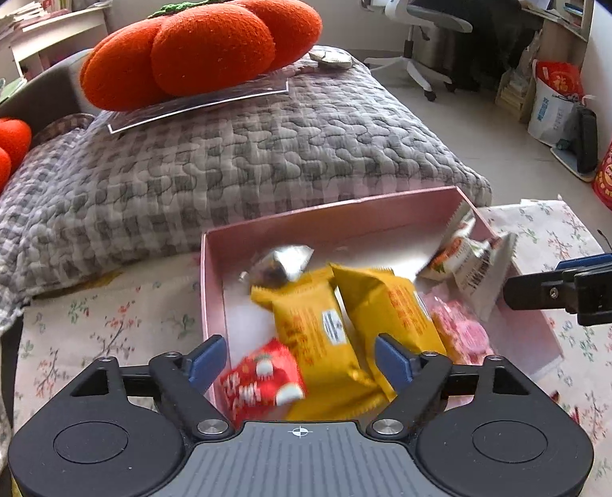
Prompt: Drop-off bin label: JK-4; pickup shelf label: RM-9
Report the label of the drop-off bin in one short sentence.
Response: The drop-off bin is labelled JK-4.

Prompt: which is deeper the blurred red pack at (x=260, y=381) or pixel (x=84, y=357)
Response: Pixel (x=84, y=357).

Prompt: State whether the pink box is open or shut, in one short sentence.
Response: The pink box is open.

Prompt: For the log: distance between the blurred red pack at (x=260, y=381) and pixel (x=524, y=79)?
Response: About 74.6 inches.

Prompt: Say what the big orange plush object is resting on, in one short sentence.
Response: It is resting on the grey checkered quilted cover.

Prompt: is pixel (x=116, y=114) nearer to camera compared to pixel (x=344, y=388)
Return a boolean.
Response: False

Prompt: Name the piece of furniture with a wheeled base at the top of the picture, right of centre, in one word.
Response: Chair

